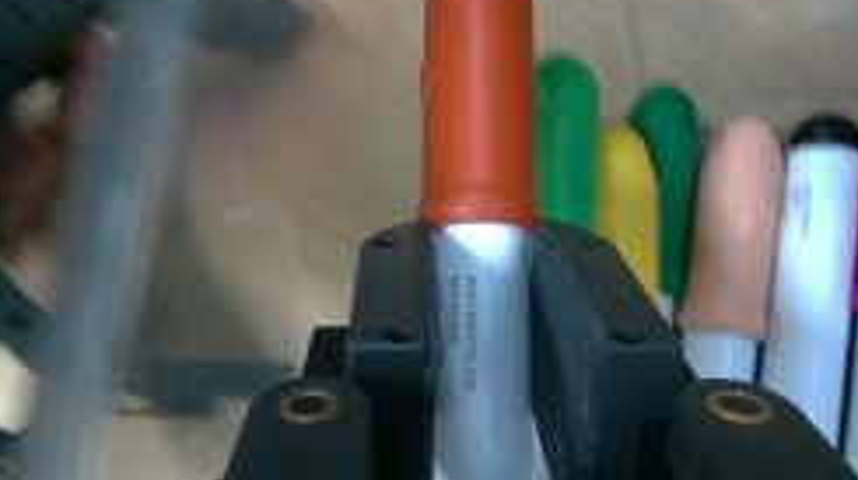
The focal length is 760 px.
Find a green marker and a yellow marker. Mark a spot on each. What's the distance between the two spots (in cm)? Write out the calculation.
Green marker: at (569, 106), depth ≈ 16.4 cm
Yellow marker: at (625, 166), depth ≈ 16.3 cm
Offset in the image plane ≈ 1.7 cm
Depth offset = 16.4 − 16.3 = 0.1 cm
Total distance = √(offset in the image plane² + depth offset²) = √(1.7² + 0.1²) = 1.7 cm
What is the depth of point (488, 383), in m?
0.099
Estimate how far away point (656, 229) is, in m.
0.162
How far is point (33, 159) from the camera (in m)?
0.212
